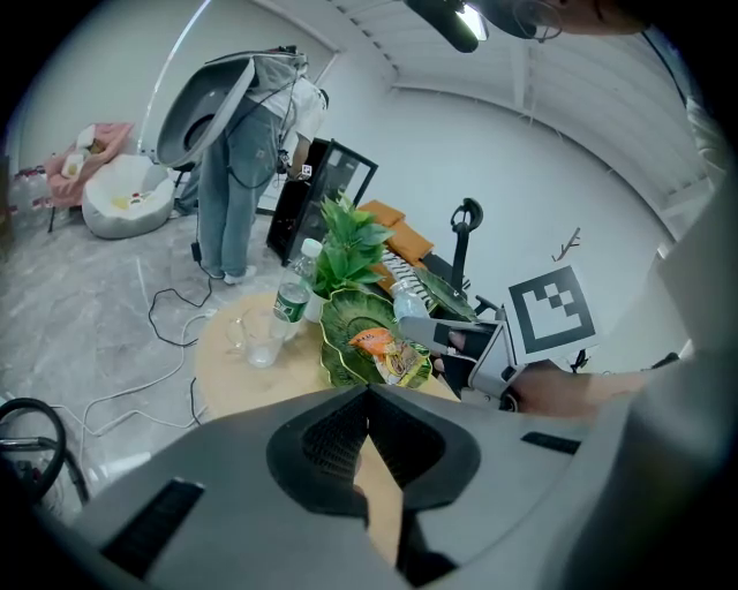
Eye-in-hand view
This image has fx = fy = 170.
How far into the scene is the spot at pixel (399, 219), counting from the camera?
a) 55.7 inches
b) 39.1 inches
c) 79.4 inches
c

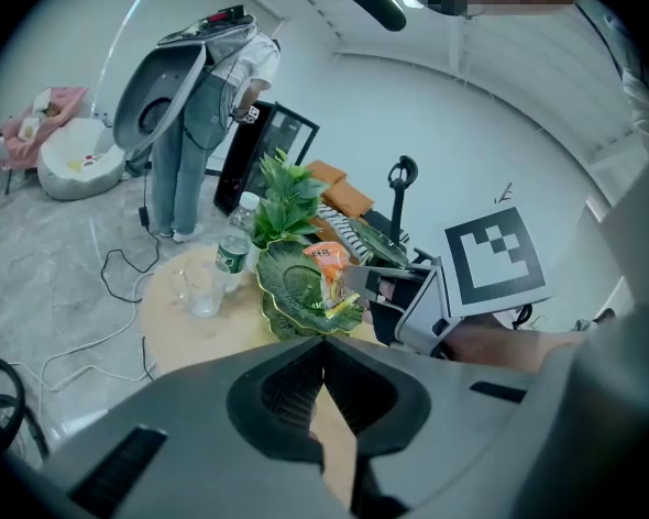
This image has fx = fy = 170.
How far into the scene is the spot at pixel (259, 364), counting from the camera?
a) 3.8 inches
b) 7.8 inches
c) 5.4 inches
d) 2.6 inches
d

